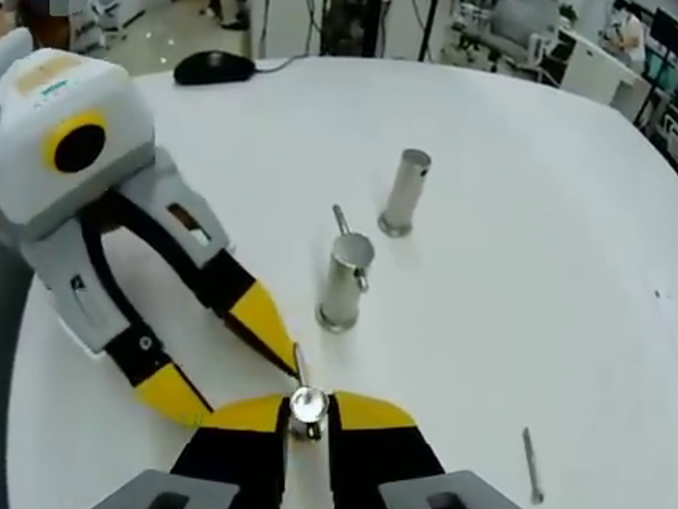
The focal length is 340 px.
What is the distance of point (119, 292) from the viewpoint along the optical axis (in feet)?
0.410

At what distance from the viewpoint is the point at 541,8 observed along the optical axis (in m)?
1.783

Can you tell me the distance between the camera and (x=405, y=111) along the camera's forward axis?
376 millimetres

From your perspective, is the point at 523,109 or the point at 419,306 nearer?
the point at 419,306

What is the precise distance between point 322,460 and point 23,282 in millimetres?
258

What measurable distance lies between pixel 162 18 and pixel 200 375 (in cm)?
489.5

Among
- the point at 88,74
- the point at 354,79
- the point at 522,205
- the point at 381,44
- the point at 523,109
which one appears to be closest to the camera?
the point at 88,74

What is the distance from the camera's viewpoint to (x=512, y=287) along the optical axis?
235mm

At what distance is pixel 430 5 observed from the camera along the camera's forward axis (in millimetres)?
1425

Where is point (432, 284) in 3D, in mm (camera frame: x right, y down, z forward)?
(65, 20, 228)

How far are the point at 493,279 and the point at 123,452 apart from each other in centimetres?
26.6

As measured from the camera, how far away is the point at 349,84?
1.327ft

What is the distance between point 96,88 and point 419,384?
208mm

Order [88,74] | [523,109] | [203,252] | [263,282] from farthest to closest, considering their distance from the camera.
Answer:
[523,109], [263,282], [203,252], [88,74]

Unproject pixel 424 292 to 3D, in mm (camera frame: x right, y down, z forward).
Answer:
(58, 25, 222)

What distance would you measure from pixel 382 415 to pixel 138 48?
3.677m

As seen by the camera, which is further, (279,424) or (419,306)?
(419,306)

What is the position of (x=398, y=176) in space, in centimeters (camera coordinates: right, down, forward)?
(4.0, -5.0, 21.7)

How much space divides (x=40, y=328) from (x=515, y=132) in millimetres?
548

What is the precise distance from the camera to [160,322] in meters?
0.182

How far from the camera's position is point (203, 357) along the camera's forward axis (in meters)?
0.174

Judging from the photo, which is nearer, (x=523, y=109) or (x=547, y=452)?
(x=547, y=452)

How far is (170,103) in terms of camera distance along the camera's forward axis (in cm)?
33.9
